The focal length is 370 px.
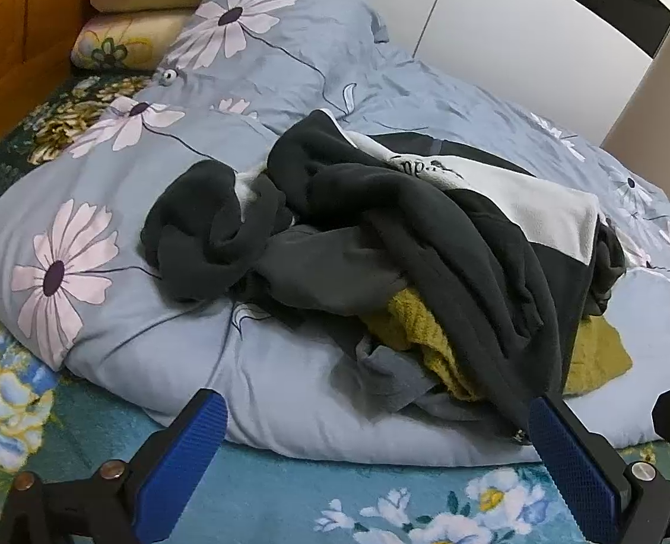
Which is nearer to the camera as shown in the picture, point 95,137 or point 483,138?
point 95,137

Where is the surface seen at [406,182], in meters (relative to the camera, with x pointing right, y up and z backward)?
(0.061, 0.079, -0.308)

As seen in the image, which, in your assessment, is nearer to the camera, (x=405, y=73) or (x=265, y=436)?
(x=265, y=436)

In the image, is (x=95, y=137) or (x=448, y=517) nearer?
(x=448, y=517)

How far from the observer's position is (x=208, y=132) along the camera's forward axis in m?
0.429

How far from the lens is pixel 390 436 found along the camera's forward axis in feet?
0.982

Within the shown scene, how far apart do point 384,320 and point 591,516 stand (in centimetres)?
24.1

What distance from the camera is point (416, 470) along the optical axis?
1.043 ft

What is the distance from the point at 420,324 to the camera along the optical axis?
0.271 metres

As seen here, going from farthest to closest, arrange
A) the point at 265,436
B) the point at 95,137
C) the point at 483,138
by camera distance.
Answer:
1. the point at 483,138
2. the point at 95,137
3. the point at 265,436

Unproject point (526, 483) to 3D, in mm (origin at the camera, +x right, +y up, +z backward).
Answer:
(211, -242, -320)

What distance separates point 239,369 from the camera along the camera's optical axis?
293 millimetres

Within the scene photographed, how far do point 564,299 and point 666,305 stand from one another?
1.632 ft

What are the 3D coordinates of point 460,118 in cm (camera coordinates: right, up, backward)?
(29.6, 37.7, -79.3)

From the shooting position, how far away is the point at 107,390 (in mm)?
290

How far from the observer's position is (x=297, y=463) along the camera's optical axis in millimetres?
301

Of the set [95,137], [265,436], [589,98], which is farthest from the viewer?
[589,98]

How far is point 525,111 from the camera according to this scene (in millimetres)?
1036

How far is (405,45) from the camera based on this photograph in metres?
1.190

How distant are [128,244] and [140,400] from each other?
149 millimetres

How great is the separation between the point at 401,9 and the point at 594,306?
4.136 ft

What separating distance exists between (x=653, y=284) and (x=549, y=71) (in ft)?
3.641

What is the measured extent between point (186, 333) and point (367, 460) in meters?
0.196
